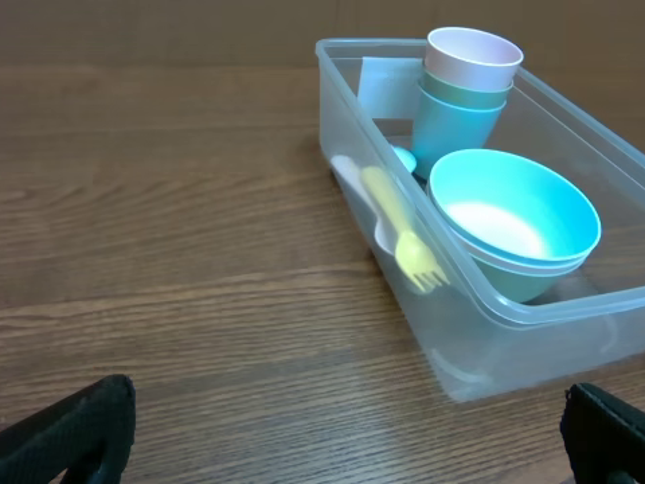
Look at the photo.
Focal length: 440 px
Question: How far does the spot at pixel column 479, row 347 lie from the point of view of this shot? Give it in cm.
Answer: It's 20.0cm away.

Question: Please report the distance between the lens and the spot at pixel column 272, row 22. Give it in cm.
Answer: Depth: 54.5cm.

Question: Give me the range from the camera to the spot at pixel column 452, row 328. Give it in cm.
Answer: It's 21.9cm away.

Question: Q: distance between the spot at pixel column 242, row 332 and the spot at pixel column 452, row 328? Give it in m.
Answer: About 0.129m, straight-line.

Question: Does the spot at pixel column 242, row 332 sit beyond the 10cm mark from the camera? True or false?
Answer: true

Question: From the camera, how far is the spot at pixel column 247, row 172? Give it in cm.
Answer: About 39.9cm from the camera.

